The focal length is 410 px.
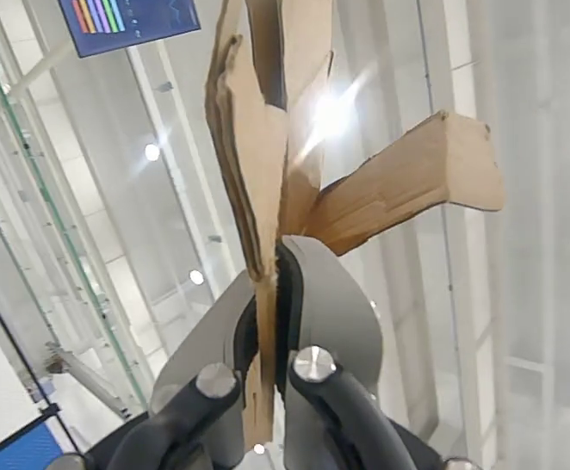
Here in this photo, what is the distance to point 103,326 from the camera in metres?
5.53

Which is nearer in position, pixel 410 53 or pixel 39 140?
pixel 410 53

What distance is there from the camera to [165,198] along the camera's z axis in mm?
5437

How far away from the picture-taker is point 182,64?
4.65 m

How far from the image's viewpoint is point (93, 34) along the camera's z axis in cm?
304.3

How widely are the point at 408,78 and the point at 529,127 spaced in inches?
44.05

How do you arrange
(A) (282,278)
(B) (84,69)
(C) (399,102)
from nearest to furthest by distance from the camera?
(A) (282,278)
(C) (399,102)
(B) (84,69)

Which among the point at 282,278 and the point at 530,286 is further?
the point at 530,286

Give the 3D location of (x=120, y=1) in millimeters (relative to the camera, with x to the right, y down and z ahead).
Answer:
(-1214, -1770, 3131)

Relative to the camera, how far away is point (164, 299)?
5.86m

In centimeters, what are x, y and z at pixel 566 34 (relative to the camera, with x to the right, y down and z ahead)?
(214.4, -150.5, 330.3)

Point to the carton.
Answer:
(267,115)

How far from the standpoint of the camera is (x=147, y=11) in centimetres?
327.9

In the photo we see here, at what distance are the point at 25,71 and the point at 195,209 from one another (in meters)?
2.45

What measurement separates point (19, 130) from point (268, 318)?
567.4 centimetres

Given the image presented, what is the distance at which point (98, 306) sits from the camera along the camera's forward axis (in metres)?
5.50

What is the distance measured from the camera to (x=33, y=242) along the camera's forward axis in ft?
16.92

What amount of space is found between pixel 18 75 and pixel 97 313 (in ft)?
10.12
